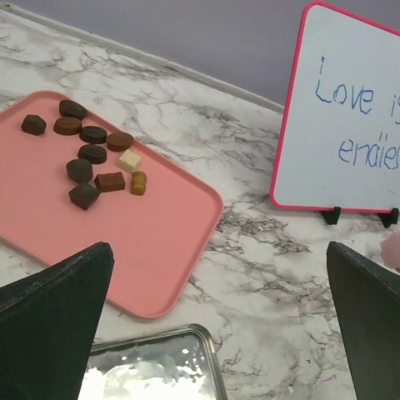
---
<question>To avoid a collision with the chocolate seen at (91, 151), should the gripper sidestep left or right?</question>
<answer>Right</answer>
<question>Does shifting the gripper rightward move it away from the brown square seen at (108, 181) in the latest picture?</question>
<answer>Yes</answer>
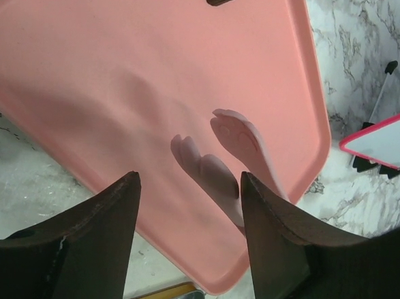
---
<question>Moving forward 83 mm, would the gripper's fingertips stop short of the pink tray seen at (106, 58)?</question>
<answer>No</answer>
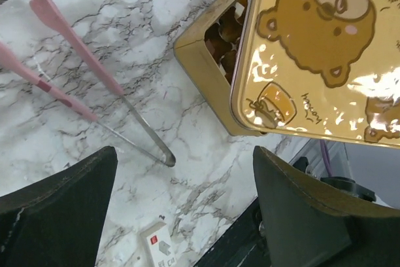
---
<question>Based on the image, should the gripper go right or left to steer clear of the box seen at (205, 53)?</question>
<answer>Left</answer>
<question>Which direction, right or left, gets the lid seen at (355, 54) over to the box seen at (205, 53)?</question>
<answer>Left</answer>
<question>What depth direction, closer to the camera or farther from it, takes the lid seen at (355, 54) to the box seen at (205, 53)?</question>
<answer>Farther</answer>
